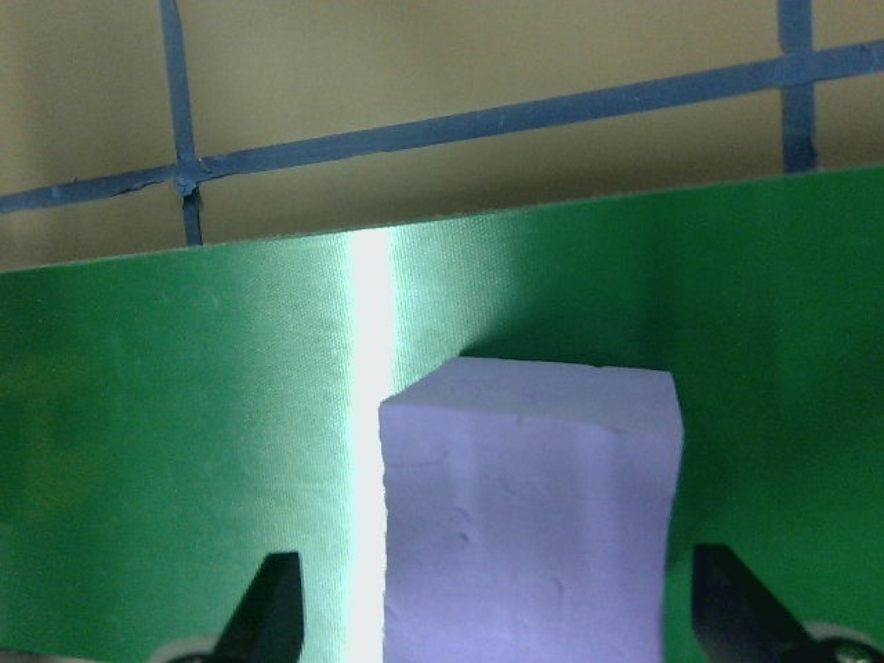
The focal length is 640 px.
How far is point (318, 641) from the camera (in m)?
0.207
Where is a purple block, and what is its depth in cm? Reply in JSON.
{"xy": [533, 510], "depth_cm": 12.7}
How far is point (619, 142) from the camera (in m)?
0.226
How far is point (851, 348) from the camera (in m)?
0.152
